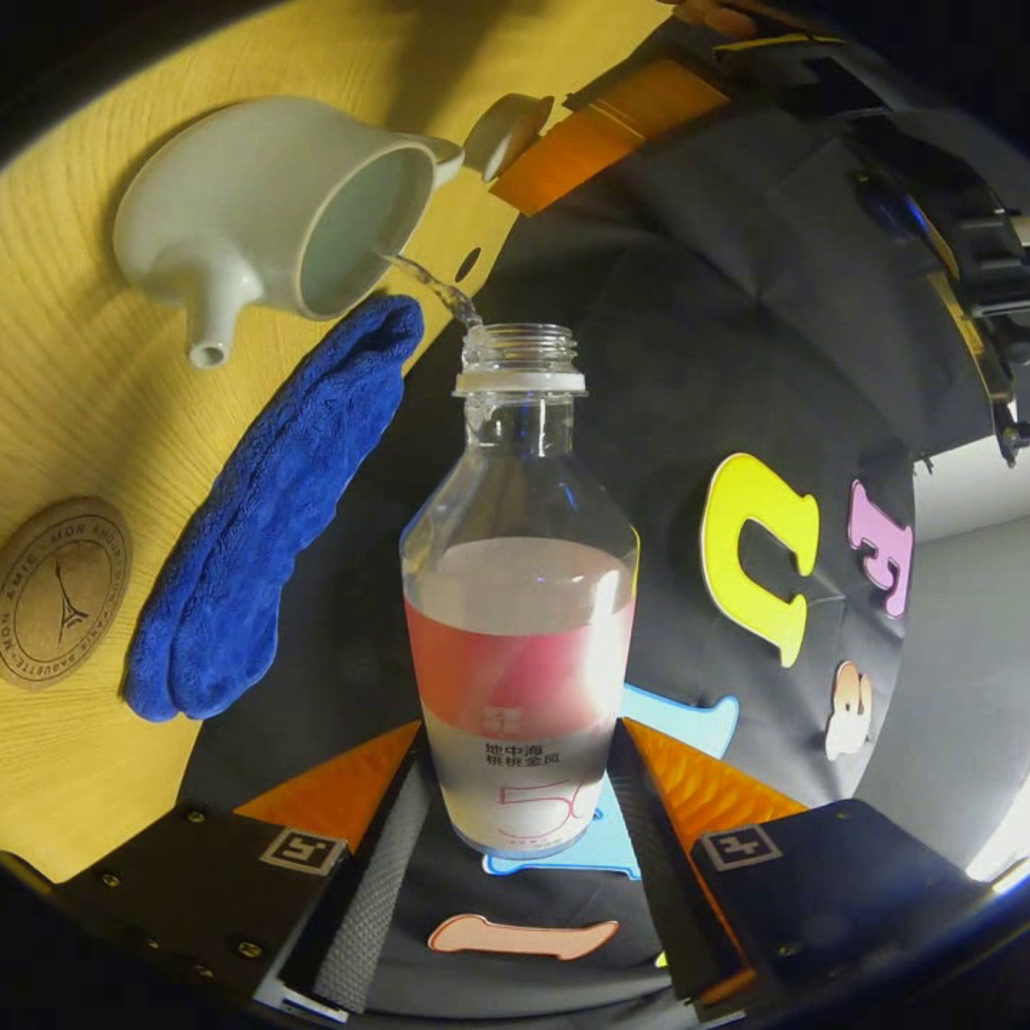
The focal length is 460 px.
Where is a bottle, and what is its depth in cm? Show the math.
Location: (518, 541)
Edge pixels: (404, 591), (634, 591)
Span in pixels = 634 - 404 = 230 px
True span ≈ 4.9 cm
Depth = focal length · true span / span in pixels = 460 · 4.9 / 230 = 9.8 cm
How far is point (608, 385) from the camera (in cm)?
64.4
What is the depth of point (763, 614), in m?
0.607
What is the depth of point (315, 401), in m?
0.274
